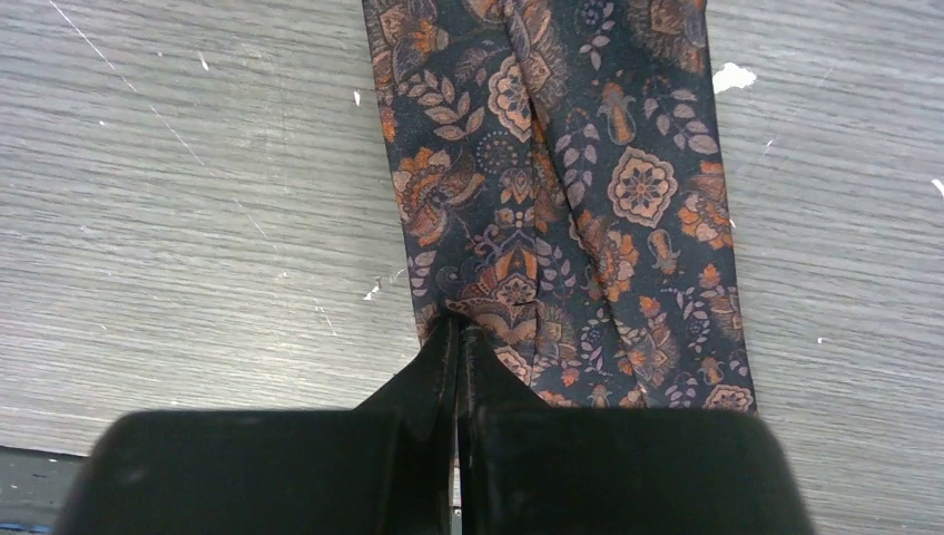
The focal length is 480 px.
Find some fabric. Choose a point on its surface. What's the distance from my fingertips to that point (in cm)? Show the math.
Where the fingertips would meet: at (456, 332), depth ≈ 14.9 cm
Fabric: at (546, 97), depth ≈ 10.8 cm
Forward = object depth - fingertip depth = 10.8 - 14.9 = -4.1 cm
Right of the fingertips ≈ 2.1 cm
Down from the fingertips ≈ -5.8 cm
Total distance = sqrt(forward^2 + right^2 + down^2) = sqrt((-4.1)^2 + 2.1^2 + (-5.8)^2) = 7.4 cm
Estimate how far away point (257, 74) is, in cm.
10.8
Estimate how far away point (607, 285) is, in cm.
13.0
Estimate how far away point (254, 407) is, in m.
0.186
